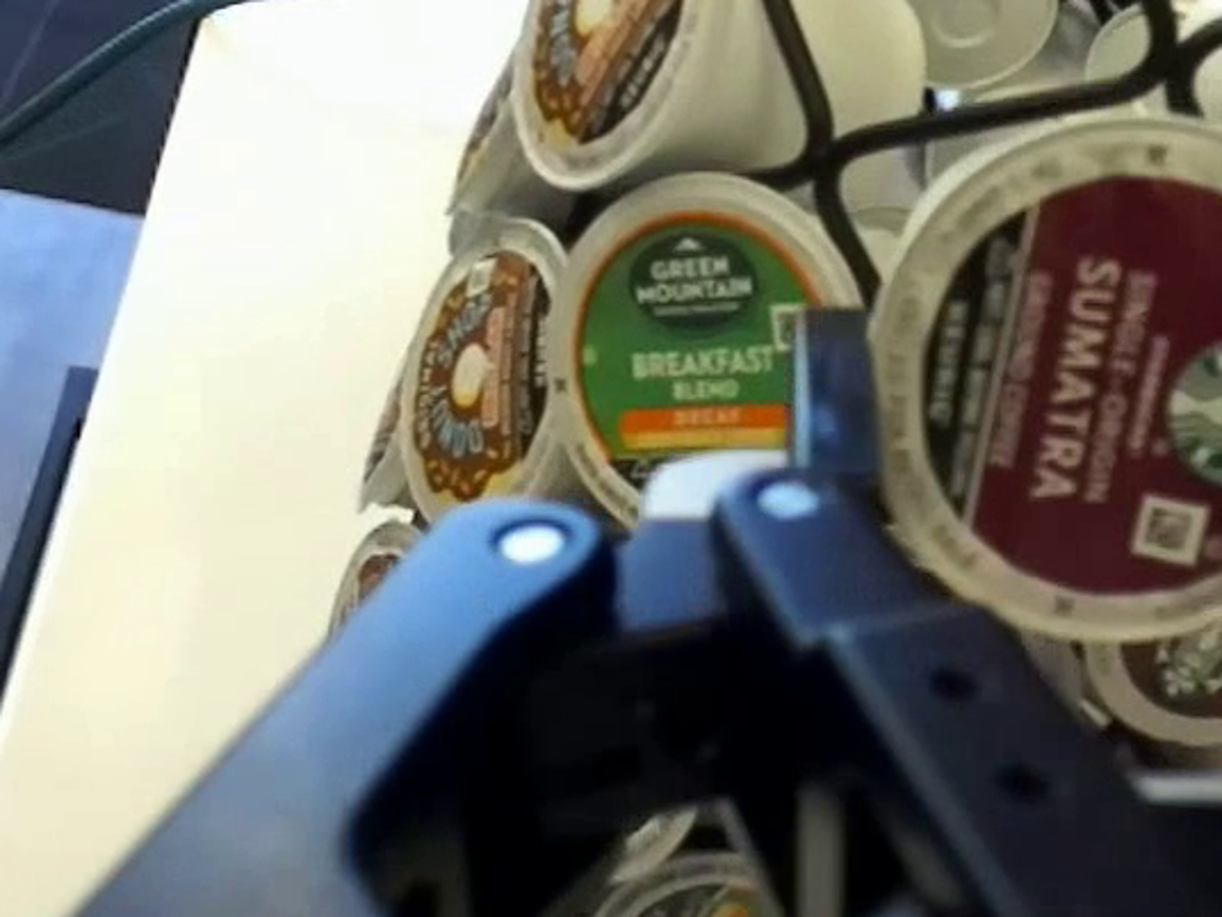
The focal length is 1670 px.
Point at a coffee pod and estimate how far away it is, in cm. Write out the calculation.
Pixel: (1125, 382)
Edges: (1113, 115), (1149, 641)
Apparent size = √((1149 − 1113)² + (641 − 115)²) = 527 px
Physical size ≈ 5.0 cm
Distance = focal length × physical size / apparent size = 1670 × 5.0 / 527 = 15.8 cm
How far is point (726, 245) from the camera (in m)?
0.221
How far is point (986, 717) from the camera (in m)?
0.093
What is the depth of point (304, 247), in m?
0.543
